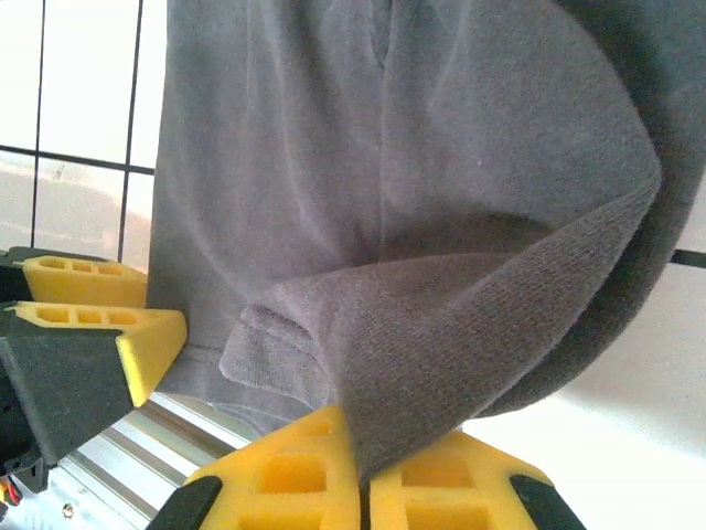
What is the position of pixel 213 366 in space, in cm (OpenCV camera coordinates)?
(-6.2, 4.3, 19.3)

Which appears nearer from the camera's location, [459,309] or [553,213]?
[459,309]

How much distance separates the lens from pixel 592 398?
0.126 meters

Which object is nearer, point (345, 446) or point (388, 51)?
point (345, 446)

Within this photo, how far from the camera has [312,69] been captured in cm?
15.3

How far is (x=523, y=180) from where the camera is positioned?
0.391 ft

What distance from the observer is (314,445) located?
7.3cm

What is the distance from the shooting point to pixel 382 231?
0.144m

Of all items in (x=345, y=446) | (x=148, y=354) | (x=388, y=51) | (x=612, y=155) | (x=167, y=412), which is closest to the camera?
(x=345, y=446)

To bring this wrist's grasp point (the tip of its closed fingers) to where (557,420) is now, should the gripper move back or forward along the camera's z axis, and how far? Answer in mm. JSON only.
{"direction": "forward", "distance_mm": 38}

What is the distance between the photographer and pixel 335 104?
0.151 meters

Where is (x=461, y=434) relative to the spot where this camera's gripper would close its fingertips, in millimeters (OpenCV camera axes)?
(17, -6, -17)

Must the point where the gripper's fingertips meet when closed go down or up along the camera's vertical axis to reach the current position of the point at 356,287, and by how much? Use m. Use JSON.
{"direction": "up", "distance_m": 0.030}

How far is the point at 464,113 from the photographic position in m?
0.125

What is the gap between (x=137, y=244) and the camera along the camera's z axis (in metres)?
0.232

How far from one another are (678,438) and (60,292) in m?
0.234

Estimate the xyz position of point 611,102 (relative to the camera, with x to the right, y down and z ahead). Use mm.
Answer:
(64, -41, 106)

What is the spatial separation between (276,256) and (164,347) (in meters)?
0.064

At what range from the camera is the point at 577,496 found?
129 millimetres

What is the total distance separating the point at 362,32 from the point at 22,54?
27.2 cm

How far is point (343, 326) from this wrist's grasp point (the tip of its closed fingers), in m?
0.024

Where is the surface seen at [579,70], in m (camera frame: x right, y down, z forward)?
(0.057, -0.050, 0.109)

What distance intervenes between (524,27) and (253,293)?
5.14 inches

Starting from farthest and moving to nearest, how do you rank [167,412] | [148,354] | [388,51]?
[167,412] → [148,354] → [388,51]

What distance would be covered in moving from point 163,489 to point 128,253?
12.7 centimetres

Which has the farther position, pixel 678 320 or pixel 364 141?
pixel 364 141

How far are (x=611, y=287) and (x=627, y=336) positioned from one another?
2.1cm
